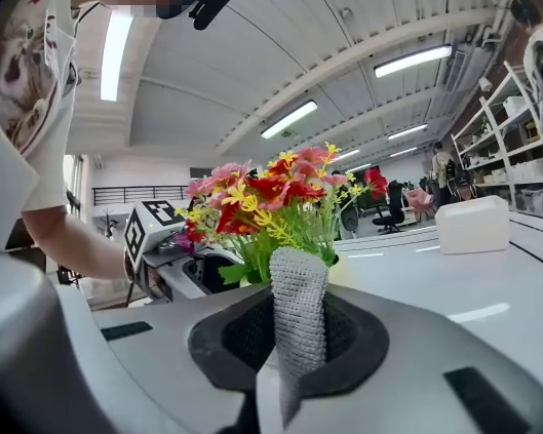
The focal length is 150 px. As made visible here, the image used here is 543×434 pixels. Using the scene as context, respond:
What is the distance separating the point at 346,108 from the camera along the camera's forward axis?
2.701m

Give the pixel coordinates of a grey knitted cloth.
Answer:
(299, 303)

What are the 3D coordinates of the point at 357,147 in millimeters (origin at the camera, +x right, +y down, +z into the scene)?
(3120, -2552, 4793)

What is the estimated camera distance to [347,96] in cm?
232.7

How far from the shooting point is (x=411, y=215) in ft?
9.091

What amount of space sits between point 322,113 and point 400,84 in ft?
5.938

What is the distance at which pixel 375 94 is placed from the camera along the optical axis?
221.2cm

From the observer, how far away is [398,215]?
227.7 centimetres

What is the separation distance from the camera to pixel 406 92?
199.6cm

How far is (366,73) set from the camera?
167.8 centimetres

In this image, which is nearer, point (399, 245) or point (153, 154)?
point (399, 245)

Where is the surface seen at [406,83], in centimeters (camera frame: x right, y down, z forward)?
(263.6, -266.5, 173.0)

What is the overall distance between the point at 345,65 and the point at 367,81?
3.065 ft

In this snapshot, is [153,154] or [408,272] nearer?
[408,272]

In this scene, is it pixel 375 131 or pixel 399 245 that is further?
pixel 375 131

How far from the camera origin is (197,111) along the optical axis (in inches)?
88.28

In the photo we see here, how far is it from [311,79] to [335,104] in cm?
117.5

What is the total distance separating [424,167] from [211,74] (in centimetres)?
655.8
